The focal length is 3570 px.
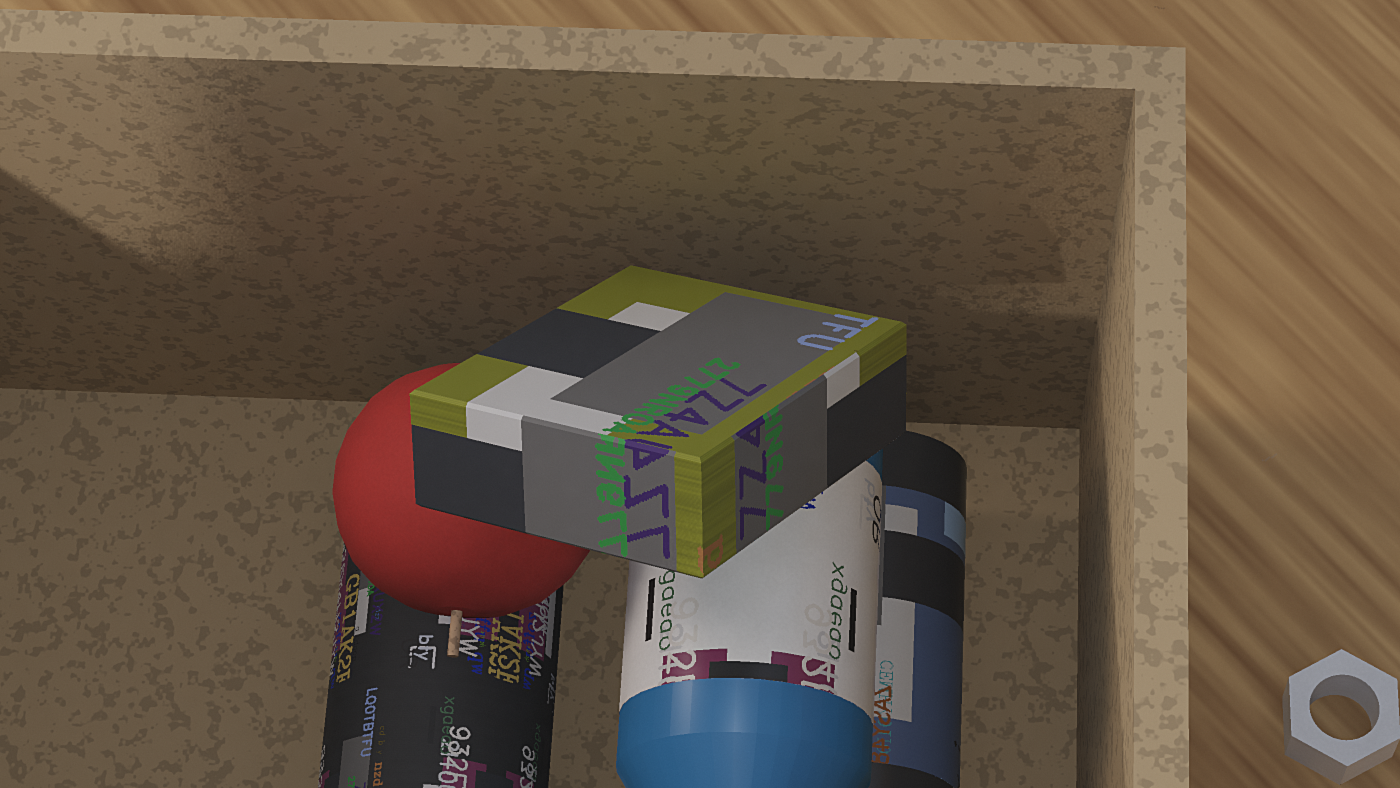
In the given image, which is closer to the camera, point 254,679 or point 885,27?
point 254,679

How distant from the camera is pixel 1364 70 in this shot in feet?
3.081

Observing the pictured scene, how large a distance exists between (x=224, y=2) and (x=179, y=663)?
0.626 ft

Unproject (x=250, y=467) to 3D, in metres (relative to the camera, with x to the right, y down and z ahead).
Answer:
(-0.113, 0.018, 0.895)

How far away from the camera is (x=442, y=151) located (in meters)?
0.783

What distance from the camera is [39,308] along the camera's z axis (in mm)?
864

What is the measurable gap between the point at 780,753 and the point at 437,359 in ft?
0.543

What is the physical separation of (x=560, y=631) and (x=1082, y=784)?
135mm

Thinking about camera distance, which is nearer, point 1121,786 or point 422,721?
point 1121,786

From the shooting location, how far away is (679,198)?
0.796 m

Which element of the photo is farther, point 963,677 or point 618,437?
point 963,677

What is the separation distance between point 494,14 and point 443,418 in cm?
24.7

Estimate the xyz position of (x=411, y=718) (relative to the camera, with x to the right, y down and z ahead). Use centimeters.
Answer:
(-6.5, 7.3, 80.8)

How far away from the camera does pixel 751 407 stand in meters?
0.722

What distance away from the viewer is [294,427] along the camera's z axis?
0.899m

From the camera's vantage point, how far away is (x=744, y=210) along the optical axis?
2.624 ft

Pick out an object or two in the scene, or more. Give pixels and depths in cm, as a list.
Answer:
- nut (1356,687): 85.6 cm

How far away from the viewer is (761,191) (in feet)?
2.596
